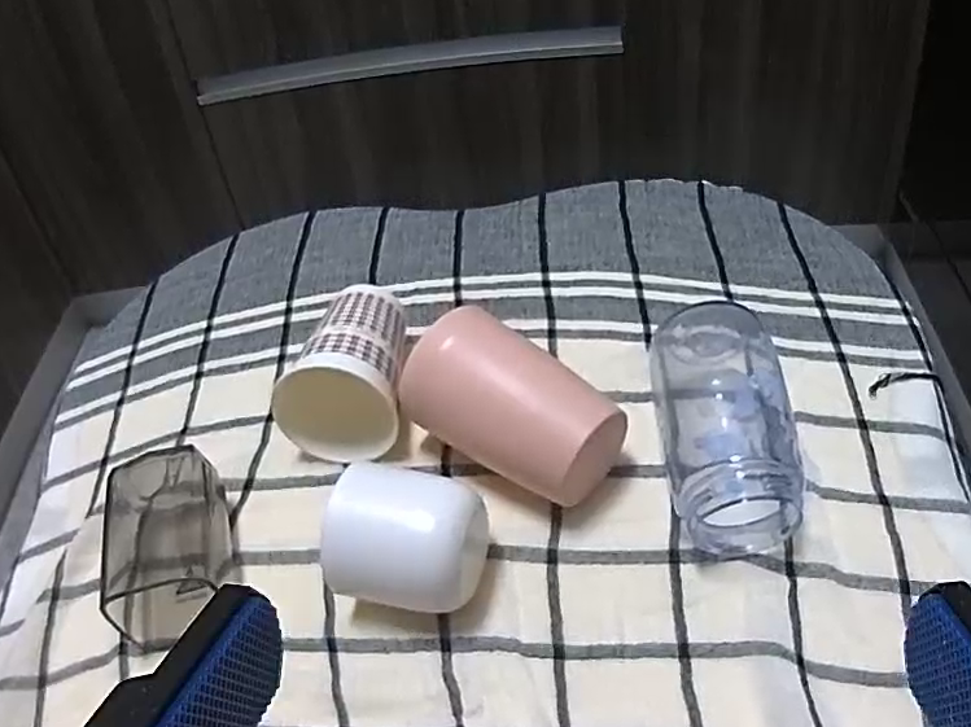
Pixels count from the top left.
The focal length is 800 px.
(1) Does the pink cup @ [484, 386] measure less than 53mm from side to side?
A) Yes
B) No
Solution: B)
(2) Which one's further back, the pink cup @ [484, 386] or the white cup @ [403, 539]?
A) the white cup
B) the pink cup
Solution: B)
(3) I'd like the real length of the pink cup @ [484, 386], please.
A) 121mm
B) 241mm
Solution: A)
